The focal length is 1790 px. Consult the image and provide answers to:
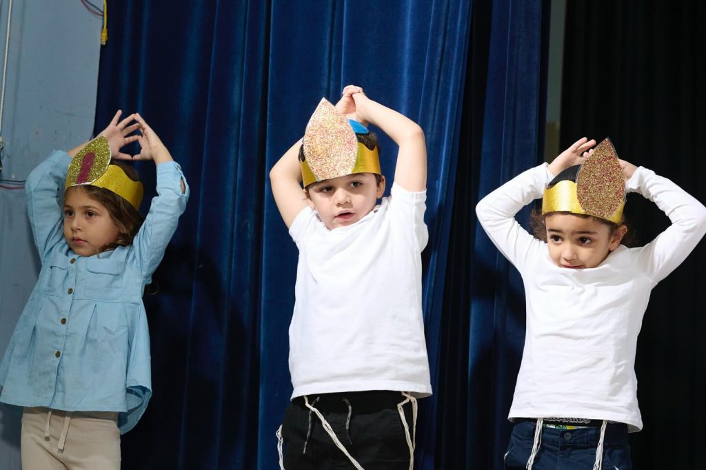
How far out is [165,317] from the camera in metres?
5.25

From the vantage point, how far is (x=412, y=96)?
4723mm

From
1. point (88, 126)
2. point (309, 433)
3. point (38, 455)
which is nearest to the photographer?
point (309, 433)

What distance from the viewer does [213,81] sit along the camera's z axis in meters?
5.24

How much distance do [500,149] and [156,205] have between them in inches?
36.1

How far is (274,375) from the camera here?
4.84 m

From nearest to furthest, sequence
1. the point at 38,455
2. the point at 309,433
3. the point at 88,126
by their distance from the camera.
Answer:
1. the point at 309,433
2. the point at 38,455
3. the point at 88,126

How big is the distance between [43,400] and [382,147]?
1.11 metres

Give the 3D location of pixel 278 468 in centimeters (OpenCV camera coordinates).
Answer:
(-20, 62, 477)

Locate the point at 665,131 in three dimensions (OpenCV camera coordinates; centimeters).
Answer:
(93, -31, 530)

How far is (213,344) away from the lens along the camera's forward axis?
5.10 meters

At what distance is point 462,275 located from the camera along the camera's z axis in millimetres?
4707

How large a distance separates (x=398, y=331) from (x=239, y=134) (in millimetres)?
1398

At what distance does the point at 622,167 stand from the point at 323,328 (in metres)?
0.83

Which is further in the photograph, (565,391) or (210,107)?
(210,107)

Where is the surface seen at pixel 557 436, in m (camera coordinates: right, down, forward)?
(0.45, 0.44, 3.90)

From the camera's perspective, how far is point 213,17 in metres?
5.44

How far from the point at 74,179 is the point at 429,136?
972mm

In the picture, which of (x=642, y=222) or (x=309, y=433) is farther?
(x=642, y=222)

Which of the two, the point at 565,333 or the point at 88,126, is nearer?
the point at 565,333

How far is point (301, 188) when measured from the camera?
4.63m

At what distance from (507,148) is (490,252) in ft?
0.89

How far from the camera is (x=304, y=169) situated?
165 inches
